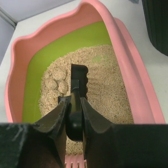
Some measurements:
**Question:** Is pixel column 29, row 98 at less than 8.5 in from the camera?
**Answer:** Nope.

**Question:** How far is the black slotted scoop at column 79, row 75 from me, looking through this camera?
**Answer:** 8.0 in.

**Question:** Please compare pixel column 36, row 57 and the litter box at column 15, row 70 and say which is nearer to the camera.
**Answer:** The litter box at column 15, row 70.

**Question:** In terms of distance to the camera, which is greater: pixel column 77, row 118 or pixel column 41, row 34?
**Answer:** Pixel column 41, row 34.

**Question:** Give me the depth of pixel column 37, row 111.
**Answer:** 13.8 in.

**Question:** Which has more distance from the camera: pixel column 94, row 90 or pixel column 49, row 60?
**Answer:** Pixel column 49, row 60.

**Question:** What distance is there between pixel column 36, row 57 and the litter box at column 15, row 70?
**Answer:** 3.6 in.

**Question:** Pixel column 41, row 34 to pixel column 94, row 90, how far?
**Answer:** 7.2 in.

